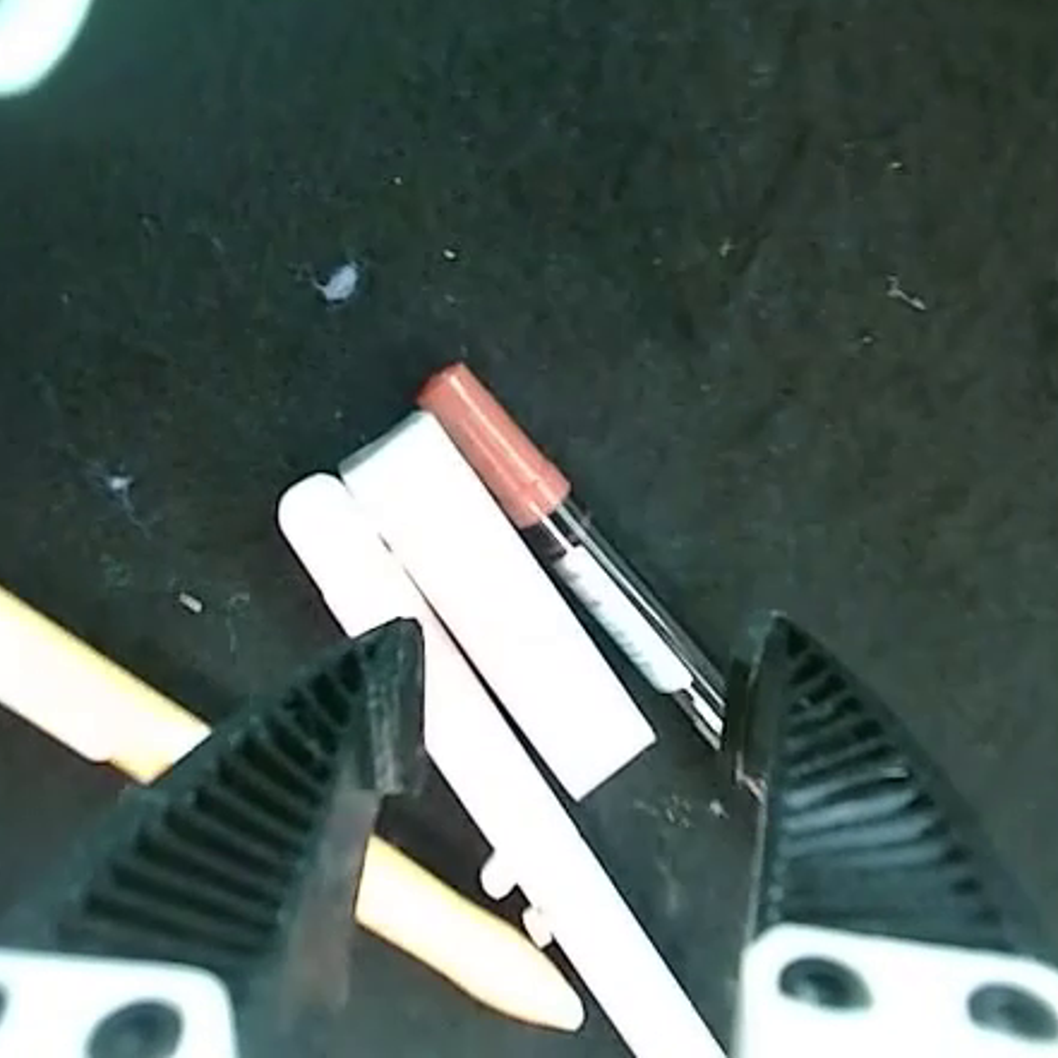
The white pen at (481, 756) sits 17.2 cm from the camera.
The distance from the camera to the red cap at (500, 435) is 17.2 cm.
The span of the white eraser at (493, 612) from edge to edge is 1.7 cm.
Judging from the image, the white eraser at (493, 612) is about 6.6 cm long.
